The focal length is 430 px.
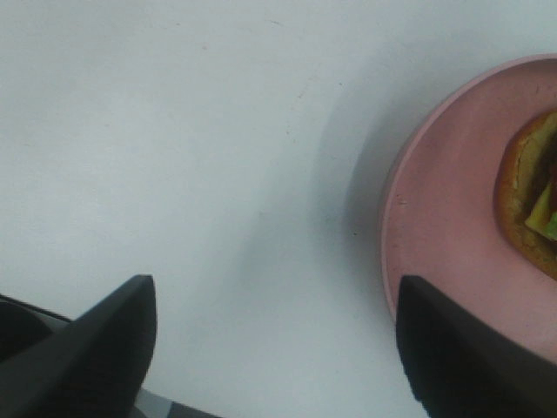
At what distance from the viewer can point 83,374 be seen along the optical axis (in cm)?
7.5

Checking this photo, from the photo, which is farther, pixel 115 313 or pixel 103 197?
pixel 103 197

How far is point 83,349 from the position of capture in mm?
78

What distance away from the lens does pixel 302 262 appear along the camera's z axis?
0.818ft

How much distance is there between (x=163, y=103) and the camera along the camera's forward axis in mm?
237

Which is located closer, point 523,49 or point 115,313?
point 115,313

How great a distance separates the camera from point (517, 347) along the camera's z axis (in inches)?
3.30

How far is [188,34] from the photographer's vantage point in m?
0.238

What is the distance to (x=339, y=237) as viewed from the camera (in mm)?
252

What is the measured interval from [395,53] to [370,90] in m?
0.027

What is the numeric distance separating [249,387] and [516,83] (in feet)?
0.754

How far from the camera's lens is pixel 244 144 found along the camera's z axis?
0.799ft

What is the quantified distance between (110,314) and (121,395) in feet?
0.062

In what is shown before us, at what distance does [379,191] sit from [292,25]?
0.351 feet

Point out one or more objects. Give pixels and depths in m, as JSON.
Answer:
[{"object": "burger", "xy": [532, 196], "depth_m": 0.227}, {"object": "pink plate", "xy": [435, 227], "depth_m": 0.257}]

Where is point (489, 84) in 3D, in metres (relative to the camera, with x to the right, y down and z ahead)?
(0.118, -0.061, 0.246)

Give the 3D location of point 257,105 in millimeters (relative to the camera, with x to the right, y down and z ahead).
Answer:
(-12, -49, 245)

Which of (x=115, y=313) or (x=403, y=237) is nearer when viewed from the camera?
(x=115, y=313)
